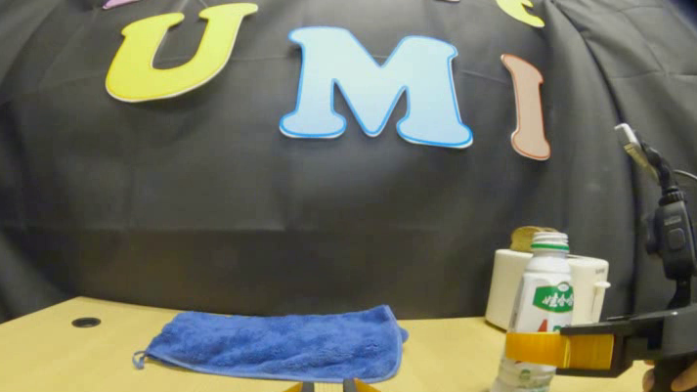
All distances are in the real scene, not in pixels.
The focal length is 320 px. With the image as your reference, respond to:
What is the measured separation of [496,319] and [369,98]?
1.899 ft

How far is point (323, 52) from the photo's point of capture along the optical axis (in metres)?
0.64

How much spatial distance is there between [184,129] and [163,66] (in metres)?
0.20

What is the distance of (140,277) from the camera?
0.53m

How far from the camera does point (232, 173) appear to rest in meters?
0.57

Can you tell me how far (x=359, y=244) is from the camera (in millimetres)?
601

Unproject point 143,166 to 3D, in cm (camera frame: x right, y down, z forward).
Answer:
(-40.8, -8.6, 54.0)

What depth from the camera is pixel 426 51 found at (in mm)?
676

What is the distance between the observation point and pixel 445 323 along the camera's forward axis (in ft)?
1.95

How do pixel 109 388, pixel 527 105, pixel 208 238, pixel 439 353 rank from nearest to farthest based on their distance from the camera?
pixel 109 388, pixel 439 353, pixel 208 238, pixel 527 105

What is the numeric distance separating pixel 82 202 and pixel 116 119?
0.22m

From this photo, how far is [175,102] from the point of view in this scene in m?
0.56

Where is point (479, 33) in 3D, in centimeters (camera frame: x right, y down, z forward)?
(37.0, -53.9, 72.0)

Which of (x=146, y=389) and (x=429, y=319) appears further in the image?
(x=429, y=319)

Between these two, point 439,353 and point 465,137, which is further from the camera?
point 465,137

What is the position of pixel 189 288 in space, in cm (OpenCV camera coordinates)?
(-31.8, 20.0, 54.6)

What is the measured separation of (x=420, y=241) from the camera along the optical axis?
621mm

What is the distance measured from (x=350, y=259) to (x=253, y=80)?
1.523 ft

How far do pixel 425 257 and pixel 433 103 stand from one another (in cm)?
37.7

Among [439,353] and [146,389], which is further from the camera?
[439,353]

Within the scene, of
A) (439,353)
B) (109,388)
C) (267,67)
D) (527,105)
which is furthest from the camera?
(527,105)

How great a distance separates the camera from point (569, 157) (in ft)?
2.37

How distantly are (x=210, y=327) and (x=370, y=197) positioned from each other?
390mm
